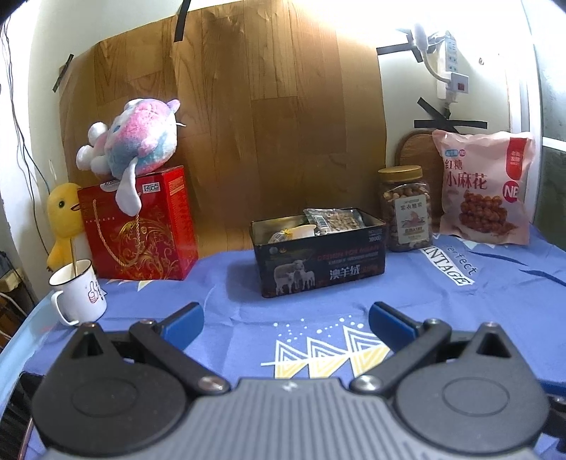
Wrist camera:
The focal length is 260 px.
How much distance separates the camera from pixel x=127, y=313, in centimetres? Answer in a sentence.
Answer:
From the viewpoint of this photo, pixel x=127, y=313 is 34.0 cm away.
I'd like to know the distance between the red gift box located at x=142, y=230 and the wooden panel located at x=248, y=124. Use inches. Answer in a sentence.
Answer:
In the real scene, the red gift box located at x=142, y=230 and the wooden panel located at x=248, y=124 are separated by 10.8 in, point to point.
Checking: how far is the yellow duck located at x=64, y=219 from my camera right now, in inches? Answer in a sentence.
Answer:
From the lens, the yellow duck located at x=64, y=219 is about 15.6 in away.
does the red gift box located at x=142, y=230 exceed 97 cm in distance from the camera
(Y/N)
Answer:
N.
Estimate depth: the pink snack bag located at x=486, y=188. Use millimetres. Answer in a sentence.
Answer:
The distance from the camera to the pink snack bag located at x=486, y=188 is 382 mm.
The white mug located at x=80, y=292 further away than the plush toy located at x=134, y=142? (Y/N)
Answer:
N.
